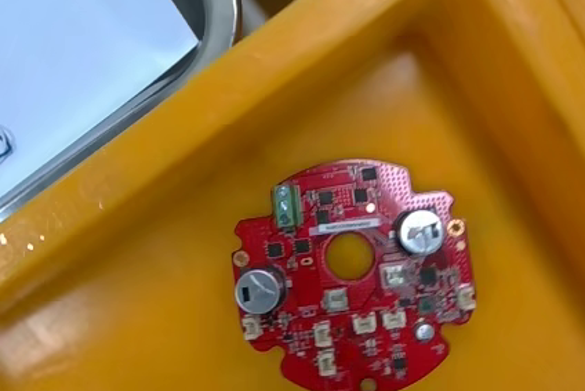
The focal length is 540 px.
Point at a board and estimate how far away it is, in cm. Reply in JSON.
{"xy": [351, 274], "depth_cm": 21.3}
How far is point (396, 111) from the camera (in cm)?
21.1
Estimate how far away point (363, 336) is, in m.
0.209
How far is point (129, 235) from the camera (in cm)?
22.0
